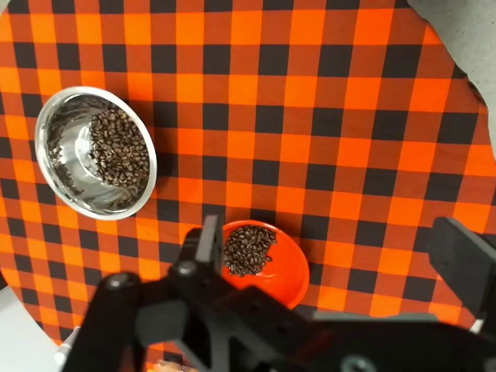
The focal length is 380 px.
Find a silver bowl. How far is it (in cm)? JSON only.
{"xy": [80, 150], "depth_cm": 61.2}
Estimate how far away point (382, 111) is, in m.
0.499
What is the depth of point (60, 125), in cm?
56.4
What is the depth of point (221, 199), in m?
0.602
